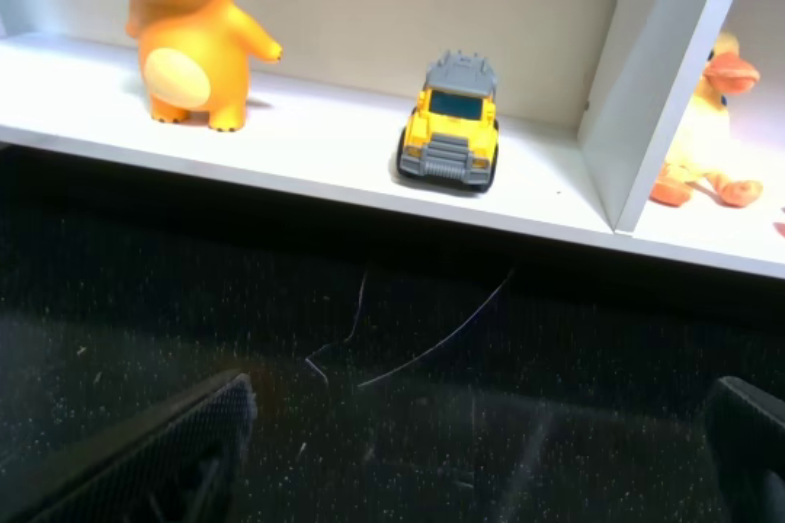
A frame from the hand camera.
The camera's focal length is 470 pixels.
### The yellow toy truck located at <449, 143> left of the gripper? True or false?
true

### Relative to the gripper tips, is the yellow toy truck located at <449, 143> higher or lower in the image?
higher

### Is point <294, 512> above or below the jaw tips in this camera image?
below

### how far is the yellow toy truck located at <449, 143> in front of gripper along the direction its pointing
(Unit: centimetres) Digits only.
21.3

